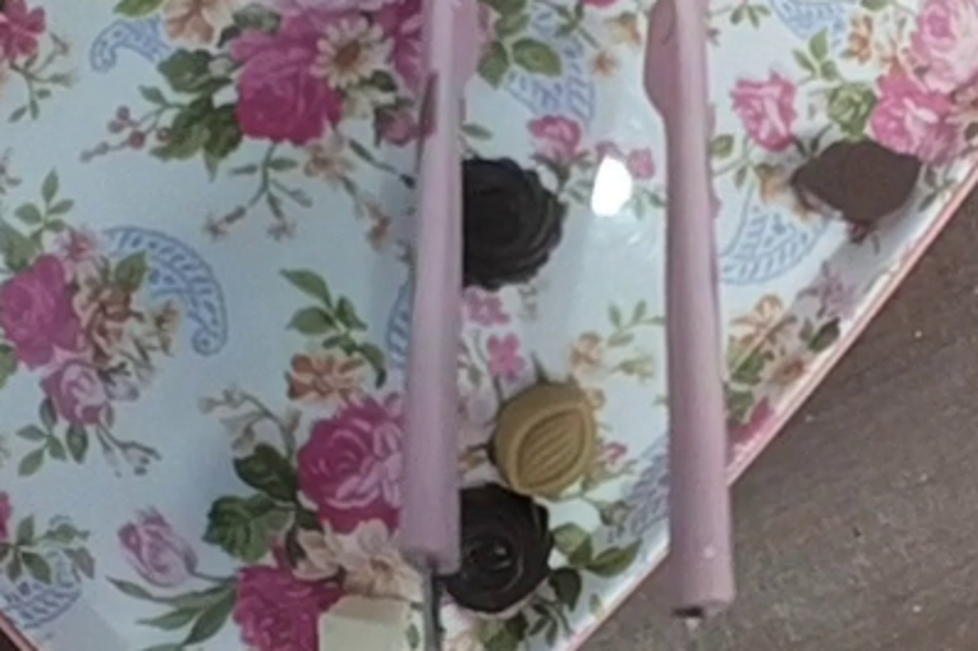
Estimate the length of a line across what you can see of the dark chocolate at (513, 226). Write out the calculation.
True size: about 2.7 cm
Opposite edges: (513, 160), (513, 283)
Size in pixels = 283 - 160 = 123 px
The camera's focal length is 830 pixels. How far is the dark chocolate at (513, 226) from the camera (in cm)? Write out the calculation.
Distance from the camera = focal length * true size / size in pixels = 830 * 2.7 / 123 = 18.2 cm
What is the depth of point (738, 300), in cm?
18.8
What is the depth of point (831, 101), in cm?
19.2
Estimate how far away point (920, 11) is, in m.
0.197
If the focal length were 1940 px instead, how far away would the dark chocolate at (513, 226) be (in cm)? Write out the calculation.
Distance from the camera = focal length * true size / size in pixels = 1940 * 2.7 / 123 = 42.6 cm
